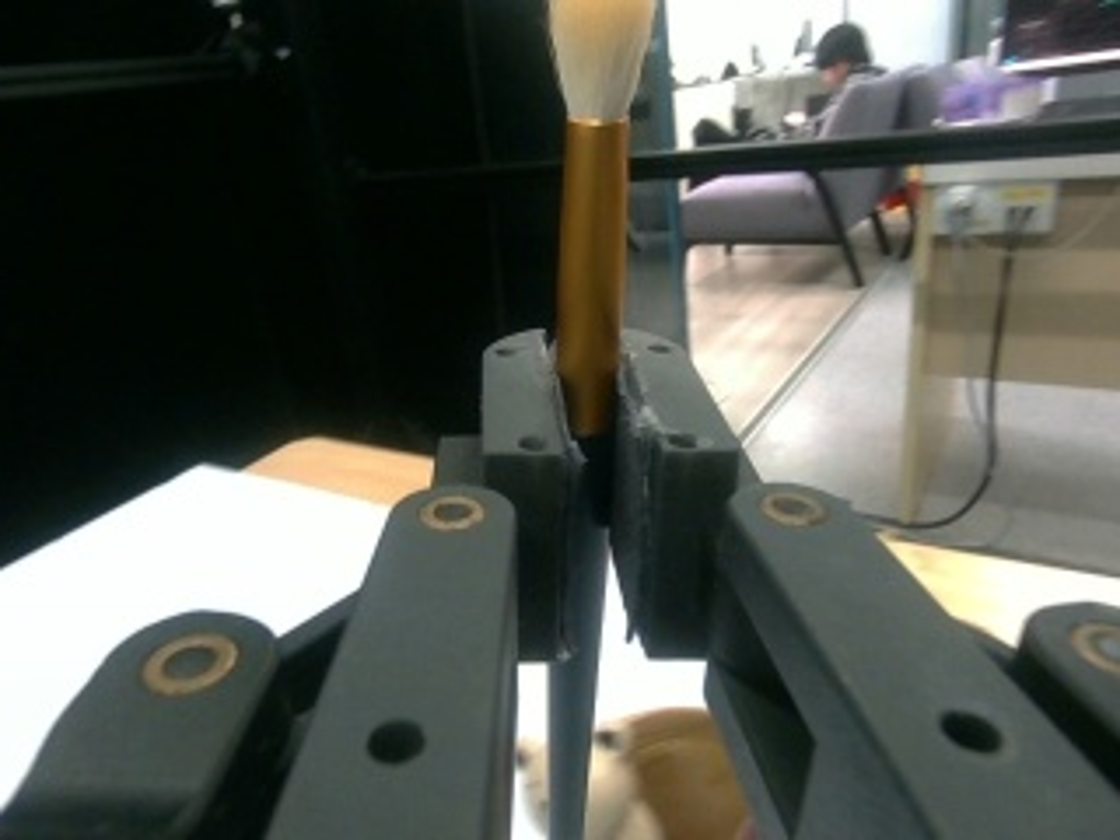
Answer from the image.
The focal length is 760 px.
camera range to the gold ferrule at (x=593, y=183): 98 mm.
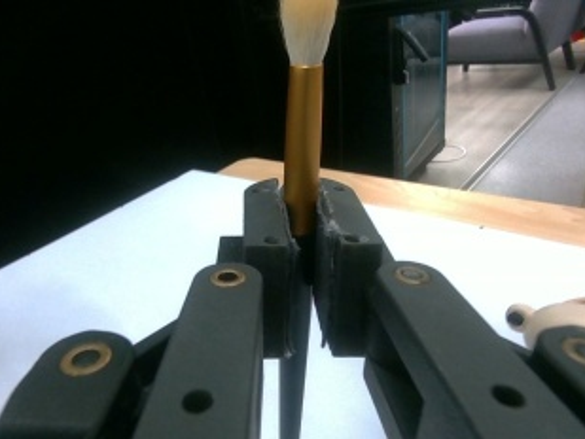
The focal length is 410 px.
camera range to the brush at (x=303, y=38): 93 mm.
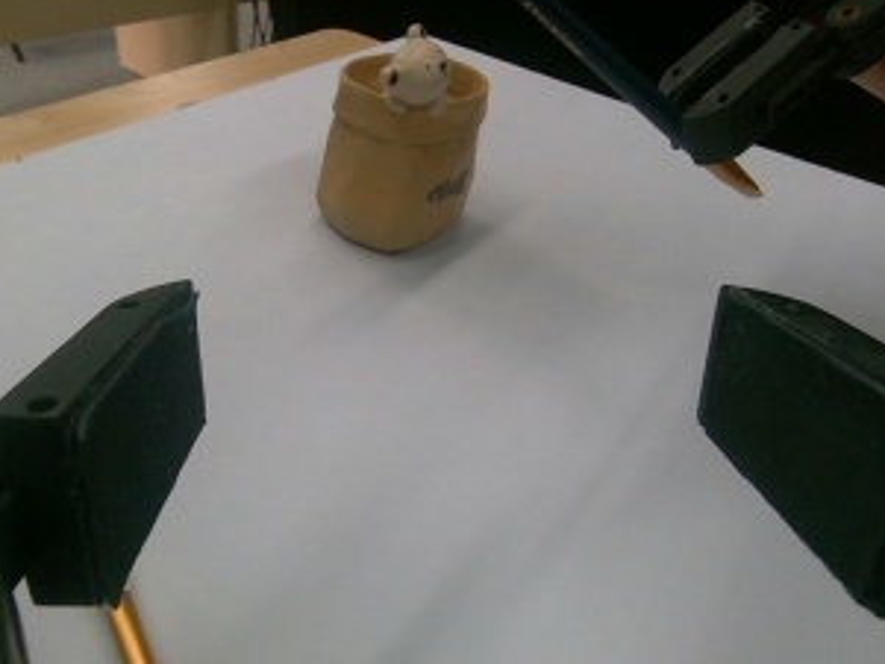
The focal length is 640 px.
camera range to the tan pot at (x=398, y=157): 290 mm.
